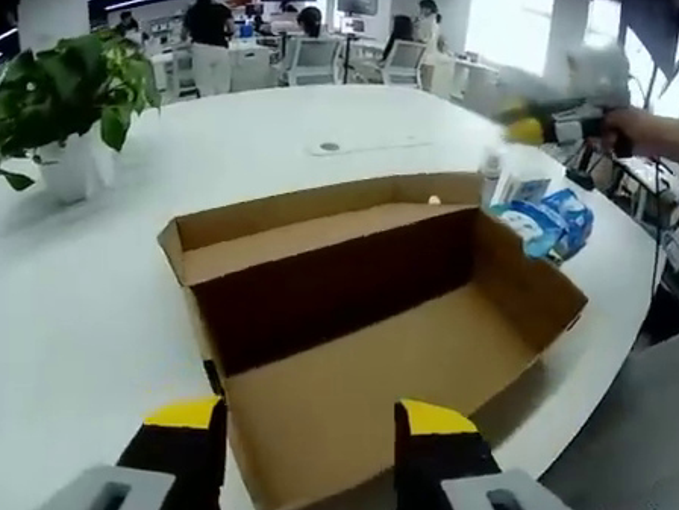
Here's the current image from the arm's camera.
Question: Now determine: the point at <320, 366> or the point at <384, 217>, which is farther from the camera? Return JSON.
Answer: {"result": "point at <384, 217>"}

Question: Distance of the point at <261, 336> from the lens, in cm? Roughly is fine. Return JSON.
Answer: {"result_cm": 25}

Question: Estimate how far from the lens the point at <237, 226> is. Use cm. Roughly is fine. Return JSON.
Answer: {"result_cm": 35}

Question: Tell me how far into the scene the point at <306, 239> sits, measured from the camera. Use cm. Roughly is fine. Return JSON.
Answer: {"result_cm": 27}

